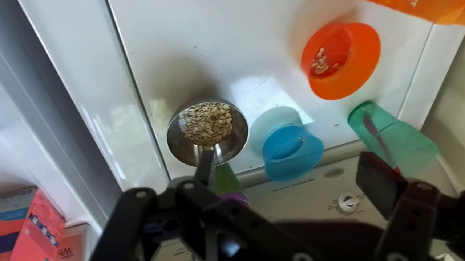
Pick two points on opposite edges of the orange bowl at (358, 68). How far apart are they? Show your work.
True span ≈ 11.4 cm
Edges: (327, 24), (358, 89)
Span in the image = √((358 − 327)² + (89 − 24)²) = 72 px
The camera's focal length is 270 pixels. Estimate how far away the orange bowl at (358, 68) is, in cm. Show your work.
Distance = focal length × true span ÷ span in the image = 270 × 11.4 ÷ 72 = 42.8 cm
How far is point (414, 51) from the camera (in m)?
0.48
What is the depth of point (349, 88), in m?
0.43
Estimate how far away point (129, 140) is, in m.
0.43
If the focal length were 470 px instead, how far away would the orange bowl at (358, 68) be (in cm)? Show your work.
Distance = focal length × true span ÷ span in the image = 470 × 11.4 ÷ 72 = 74.4 cm
